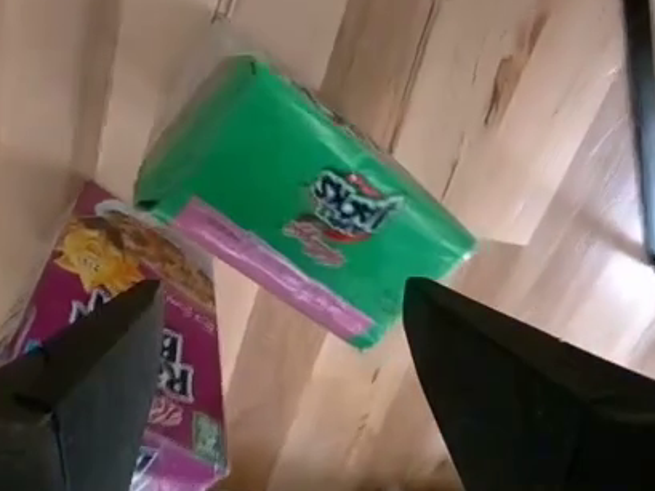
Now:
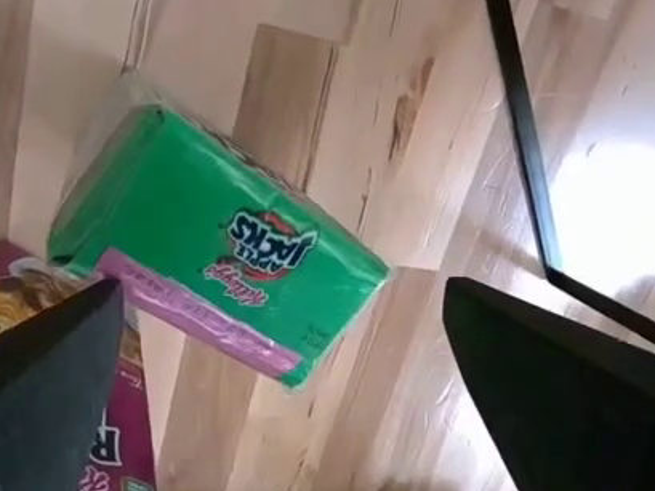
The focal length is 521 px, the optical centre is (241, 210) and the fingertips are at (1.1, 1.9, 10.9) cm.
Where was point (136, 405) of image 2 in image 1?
[209, 349]
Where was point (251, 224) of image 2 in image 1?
[335, 184]
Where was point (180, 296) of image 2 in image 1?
[257, 250]
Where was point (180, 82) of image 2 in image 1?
[272, 30]
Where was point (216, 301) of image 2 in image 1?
[294, 258]
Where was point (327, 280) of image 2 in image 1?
[408, 247]
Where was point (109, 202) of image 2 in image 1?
[196, 152]
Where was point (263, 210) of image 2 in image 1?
[349, 171]
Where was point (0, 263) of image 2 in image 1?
[87, 202]
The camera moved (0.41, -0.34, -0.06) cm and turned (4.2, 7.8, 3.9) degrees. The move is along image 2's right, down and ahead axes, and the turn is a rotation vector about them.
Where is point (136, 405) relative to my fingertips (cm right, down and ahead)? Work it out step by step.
In image 1: (209, 349)
Lens distortion: small, but there's too little parallax to triangulate reliably
Depth: about 18.4 cm
Right of the camera = (x - centre x) * depth / focal length = (136 - 241) * 18.4 / 521 = -3.7 cm
Down from the camera = (y - centre y) * depth / focal length = (405 - 210) * 18.4 / 521 = 6.9 cm
Offset = (right, down, depth) - fingertips = (-3.7, 6.9, 18.4) - (1.1, 1.9, 10.9) = (-4.8, 5.0, 7.5) cm
Between the fingers? no
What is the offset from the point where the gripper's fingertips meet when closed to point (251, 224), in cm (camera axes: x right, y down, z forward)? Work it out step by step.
In image 1: (335, 184)
Lens distortion: too large to triangulate
Depth: about 11.1 cm
Right of the camera = (x - centre x) * depth / focal length = (251 - 241) * 11.1 / 521 = 0.2 cm
Down from the camera = (y - centre y) * depth / focal length = (224 - 210) * 11.1 / 521 = 0.3 cm
Offset = (right, down, depth) - fingertips = (0.2, 0.3, 11.1) - (1.1, 1.9, 10.9) = (-0.9, -1.6, 0.2) cm
Between the fingers? maybe
